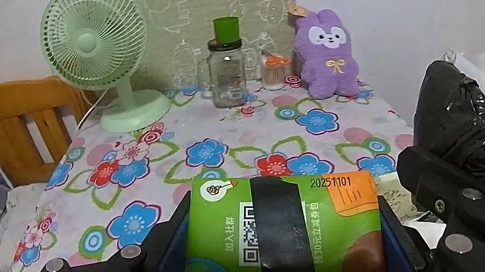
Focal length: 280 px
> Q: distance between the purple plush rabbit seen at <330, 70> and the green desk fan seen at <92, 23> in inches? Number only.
18.9
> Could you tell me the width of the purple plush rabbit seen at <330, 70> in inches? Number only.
4.6
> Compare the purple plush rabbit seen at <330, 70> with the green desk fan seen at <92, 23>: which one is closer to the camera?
green desk fan
